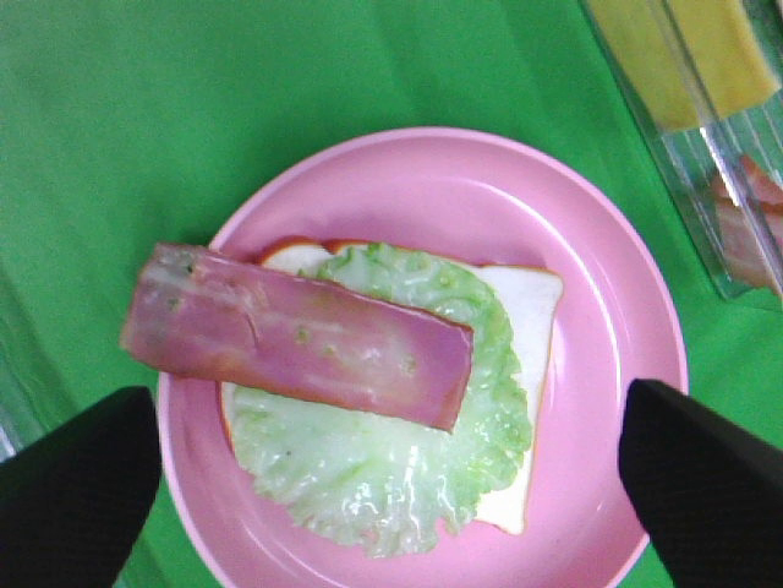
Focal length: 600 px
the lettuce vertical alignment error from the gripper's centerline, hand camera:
down by 0.083 meters
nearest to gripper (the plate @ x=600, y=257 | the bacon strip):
the bacon strip
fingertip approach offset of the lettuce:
0.088 meters
